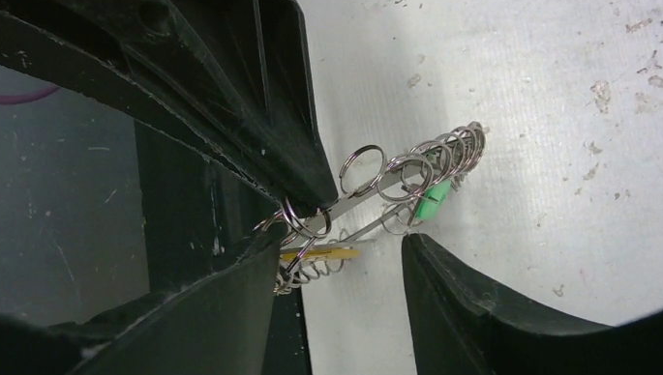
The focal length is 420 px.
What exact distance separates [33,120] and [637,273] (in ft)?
1.712

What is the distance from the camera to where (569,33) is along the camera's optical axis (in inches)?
10.72

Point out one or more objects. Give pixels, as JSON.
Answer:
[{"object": "tiny yellow-headed silver key", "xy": [321, 257]}, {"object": "green-headed key", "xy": [431, 201]}]

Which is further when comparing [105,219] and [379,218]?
[105,219]

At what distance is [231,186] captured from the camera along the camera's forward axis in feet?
1.123

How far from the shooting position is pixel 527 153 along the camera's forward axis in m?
0.277

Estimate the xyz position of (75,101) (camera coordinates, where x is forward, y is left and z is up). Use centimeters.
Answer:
(40.0, 24.0, 8.1)

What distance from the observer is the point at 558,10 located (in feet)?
0.903

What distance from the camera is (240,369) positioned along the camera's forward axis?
0.094 metres

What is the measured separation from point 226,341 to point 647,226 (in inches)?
10.83

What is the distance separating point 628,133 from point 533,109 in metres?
0.059

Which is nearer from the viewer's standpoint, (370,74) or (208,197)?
(370,74)

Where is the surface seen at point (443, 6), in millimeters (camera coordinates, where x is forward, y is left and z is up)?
(299, -81, 131)

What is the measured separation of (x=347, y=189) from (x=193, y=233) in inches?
5.37

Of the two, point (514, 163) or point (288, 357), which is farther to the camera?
point (288, 357)

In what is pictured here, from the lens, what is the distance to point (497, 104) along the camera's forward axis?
0.284 meters

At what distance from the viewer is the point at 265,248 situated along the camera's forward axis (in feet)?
0.412

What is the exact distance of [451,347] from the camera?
7.9 cm
